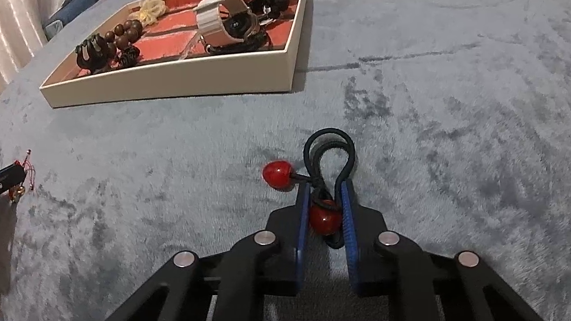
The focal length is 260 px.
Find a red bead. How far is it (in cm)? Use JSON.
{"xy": [276, 172], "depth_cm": 13.2}
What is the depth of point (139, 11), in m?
0.314
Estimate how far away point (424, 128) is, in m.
0.159
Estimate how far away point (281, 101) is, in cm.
18.4
